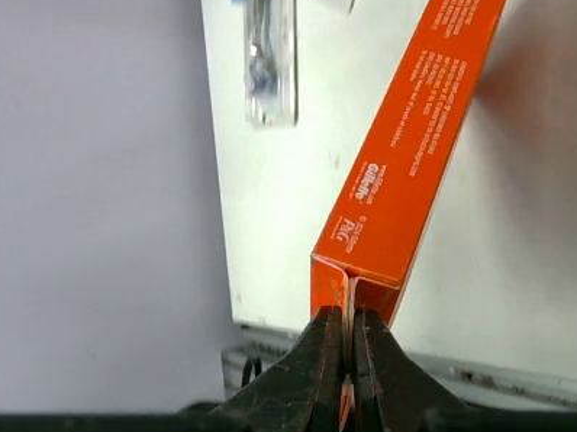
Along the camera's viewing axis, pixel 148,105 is 71.9 centimetres out.
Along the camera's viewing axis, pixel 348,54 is 41.5 centimetres out.
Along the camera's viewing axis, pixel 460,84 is 16.9 centimetres out.
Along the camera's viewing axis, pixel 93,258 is 67.4 centimetres out.
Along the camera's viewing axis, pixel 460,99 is 16.5 centimetres out.
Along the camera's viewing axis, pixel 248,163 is 60.9 centimetres out.
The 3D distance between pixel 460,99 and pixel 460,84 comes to 0.6 centimetres.
